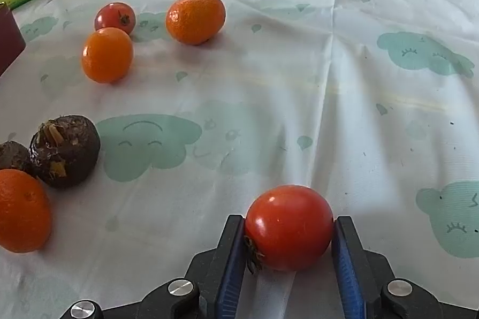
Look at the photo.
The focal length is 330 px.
true width of the red tomato at column 290, row 220	1.2 inches
the red tomato at column 290, row 220 depth estimate	4.2 inches
